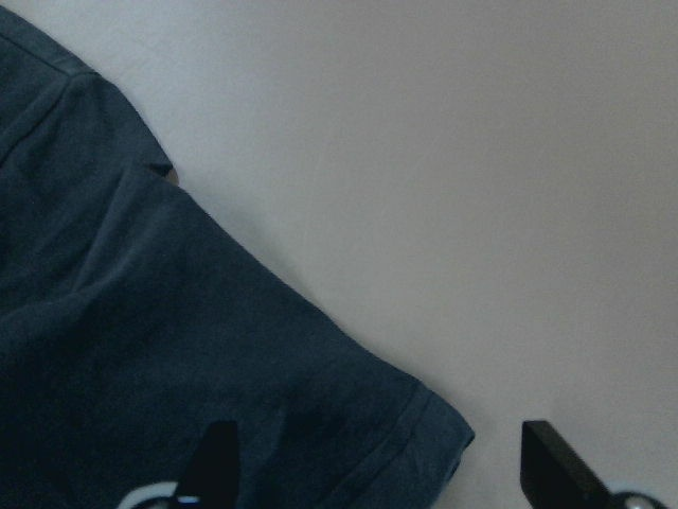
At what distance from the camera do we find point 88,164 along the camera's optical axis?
0.729 ft

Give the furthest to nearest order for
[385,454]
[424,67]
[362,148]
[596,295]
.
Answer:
[424,67] → [362,148] → [596,295] → [385,454]

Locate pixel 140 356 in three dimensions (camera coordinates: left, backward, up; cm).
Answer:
(7.7, -18.8, -4.0)

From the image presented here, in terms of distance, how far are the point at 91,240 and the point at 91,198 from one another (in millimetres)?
20

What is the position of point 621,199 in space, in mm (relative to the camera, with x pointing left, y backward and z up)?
(-125, -218, 24)

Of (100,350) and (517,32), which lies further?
(517,32)

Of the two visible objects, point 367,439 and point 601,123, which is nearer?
point 367,439

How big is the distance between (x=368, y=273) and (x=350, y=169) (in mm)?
54

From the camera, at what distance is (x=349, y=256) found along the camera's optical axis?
0.201m

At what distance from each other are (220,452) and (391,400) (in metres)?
0.072

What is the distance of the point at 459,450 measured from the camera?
6.57 inches

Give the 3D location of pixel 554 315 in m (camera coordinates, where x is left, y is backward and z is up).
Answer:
(-0.083, -0.190, -0.024)

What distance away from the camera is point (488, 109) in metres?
0.244

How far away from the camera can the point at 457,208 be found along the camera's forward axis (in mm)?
215

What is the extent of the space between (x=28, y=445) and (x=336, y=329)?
0.119 metres

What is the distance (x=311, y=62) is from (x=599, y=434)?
0.213m

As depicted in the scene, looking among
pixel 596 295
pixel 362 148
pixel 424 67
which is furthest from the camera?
pixel 424 67

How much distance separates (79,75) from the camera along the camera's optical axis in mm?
248

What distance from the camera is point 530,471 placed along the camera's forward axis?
132 millimetres

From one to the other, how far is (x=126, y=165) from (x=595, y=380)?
0.212m

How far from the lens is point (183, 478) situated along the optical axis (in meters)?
0.110

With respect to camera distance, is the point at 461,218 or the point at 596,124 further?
the point at 596,124

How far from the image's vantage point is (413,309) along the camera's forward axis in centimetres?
19.0
